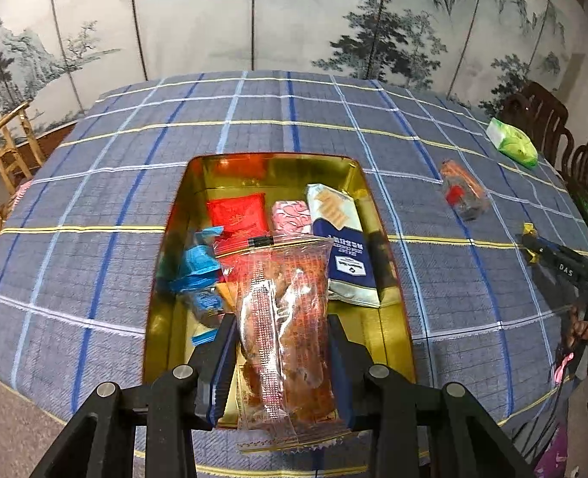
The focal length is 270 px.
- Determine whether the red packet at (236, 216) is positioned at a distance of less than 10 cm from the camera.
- no
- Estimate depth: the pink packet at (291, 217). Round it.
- 24 cm
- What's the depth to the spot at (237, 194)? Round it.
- 28 cm
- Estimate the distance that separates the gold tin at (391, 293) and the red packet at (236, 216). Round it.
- 16 cm
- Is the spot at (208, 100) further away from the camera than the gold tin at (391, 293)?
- yes
